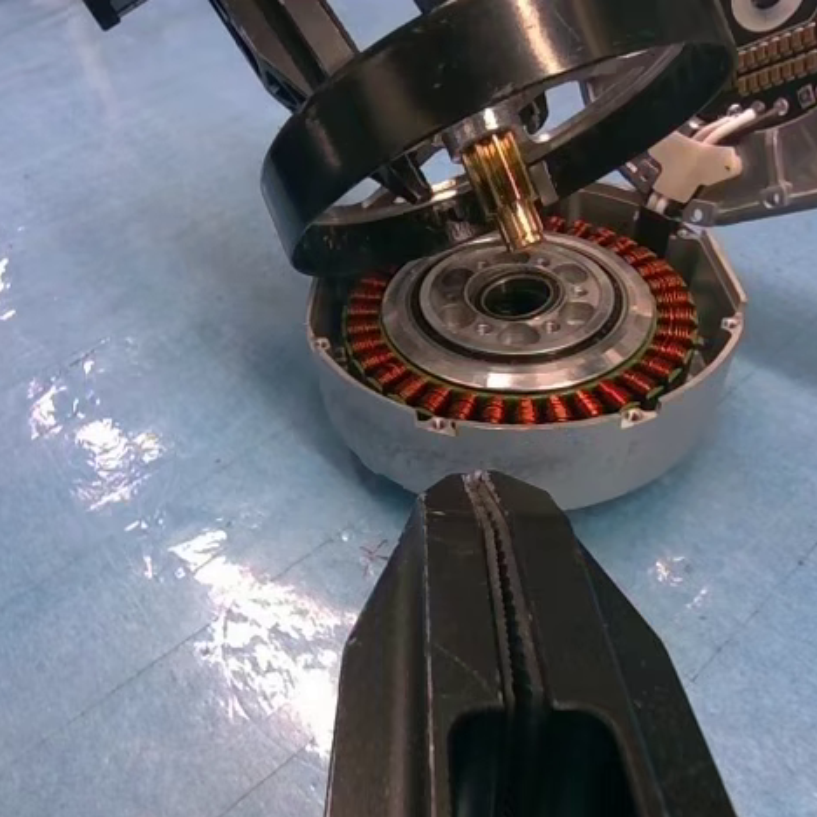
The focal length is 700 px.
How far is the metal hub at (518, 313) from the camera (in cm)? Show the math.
True span ≈ 6.0 cm
Opposite edges: (383, 313), (653, 313)
Apparent span = 653 − 383 = 270 px
Distance = focal length × true span ÷ apparent span = 700 × 6.0 ÷ 270 = 15.6 cm
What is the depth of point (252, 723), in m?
0.126
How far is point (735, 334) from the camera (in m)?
0.135
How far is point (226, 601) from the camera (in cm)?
14.4
